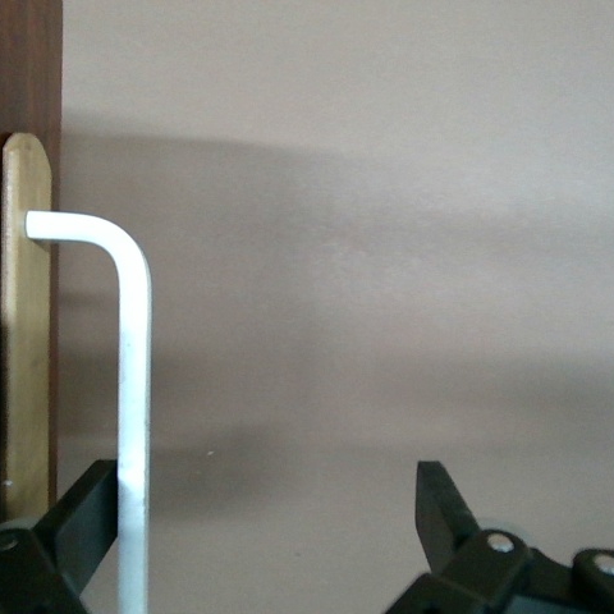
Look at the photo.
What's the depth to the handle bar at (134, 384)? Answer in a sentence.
It's 13 cm away.

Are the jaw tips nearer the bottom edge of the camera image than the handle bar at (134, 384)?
Yes.

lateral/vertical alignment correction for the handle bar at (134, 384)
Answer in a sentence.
Shift 3 cm left and 5 cm up.

